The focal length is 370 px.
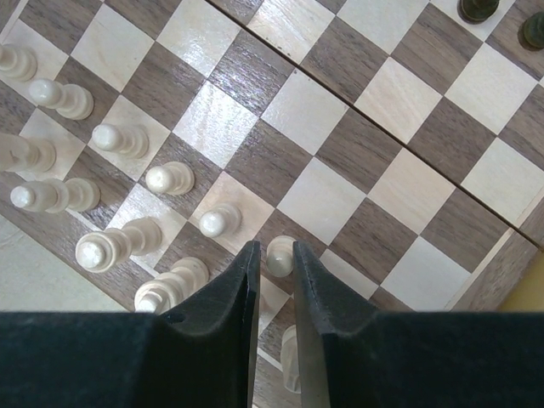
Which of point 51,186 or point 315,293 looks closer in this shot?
point 315,293

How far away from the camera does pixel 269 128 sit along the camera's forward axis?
17.2 cm

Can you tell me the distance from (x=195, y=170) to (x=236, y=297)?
0.100 m

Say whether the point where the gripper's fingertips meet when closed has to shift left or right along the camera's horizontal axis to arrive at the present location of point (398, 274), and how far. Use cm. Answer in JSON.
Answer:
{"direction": "right", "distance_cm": 5.8}

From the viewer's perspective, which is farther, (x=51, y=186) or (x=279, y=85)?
(x=279, y=85)

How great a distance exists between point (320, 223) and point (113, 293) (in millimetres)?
108

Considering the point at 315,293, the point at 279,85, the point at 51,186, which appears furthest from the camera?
the point at 279,85

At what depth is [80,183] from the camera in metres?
0.171

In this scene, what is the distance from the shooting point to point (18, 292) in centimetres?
21.3

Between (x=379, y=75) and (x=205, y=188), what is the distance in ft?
0.314

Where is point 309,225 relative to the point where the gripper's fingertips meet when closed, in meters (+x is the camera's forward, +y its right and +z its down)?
(0.024, 0.016, -0.007)

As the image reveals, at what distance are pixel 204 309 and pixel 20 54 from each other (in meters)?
0.164

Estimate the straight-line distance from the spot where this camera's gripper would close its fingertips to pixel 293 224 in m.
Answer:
0.027

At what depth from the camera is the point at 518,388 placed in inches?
1.15

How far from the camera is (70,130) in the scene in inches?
7.06

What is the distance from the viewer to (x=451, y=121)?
6.52 inches

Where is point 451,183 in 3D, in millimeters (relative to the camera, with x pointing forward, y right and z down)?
(167, 82, -10)

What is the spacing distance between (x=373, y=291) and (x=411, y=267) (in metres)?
0.021

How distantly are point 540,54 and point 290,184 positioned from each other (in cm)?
12.6

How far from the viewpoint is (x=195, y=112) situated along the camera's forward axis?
17.4cm

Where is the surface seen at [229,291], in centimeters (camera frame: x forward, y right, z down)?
(9.1, -1.1, 2.2)

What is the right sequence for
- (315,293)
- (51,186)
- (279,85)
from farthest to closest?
(279,85) > (51,186) > (315,293)

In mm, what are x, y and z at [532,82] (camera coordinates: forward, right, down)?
(162, 117, -55)

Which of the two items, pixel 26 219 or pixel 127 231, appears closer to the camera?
pixel 127 231

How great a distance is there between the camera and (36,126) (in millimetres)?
180

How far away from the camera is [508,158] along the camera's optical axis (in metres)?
0.165

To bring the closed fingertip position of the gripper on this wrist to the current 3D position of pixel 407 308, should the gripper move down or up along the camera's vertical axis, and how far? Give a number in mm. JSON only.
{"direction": "down", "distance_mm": 32}
